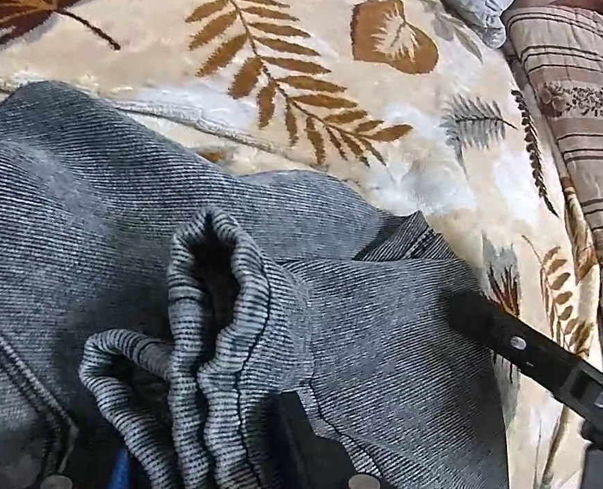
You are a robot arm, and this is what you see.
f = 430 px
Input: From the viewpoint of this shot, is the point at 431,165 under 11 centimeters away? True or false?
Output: false
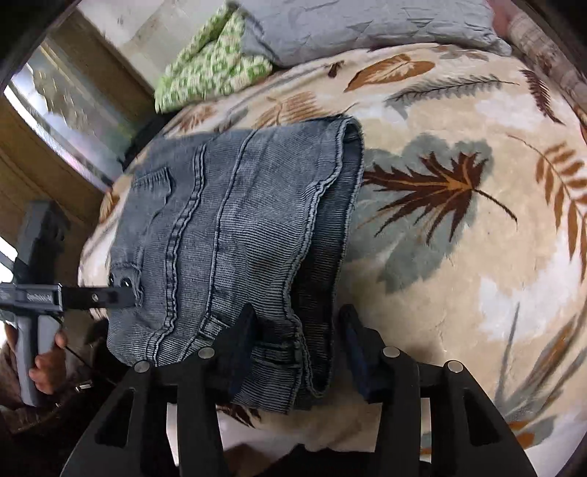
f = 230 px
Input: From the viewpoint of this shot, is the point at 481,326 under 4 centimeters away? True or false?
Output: false
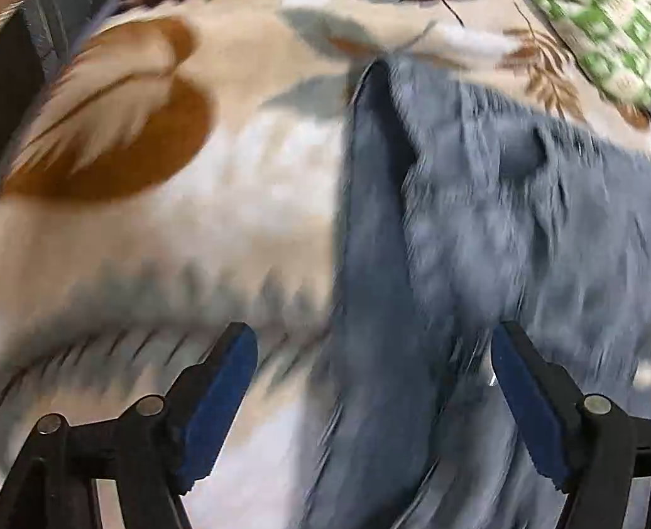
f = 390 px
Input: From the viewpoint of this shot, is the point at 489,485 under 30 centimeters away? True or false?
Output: true
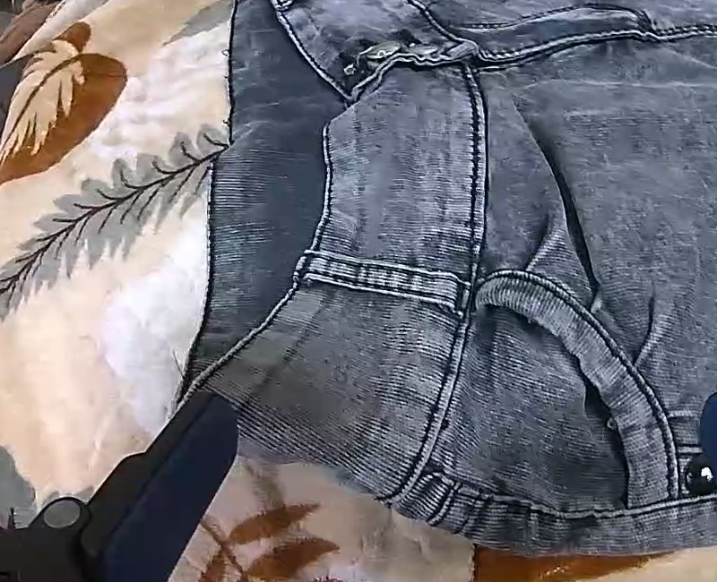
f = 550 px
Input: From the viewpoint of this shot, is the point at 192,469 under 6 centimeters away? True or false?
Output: false
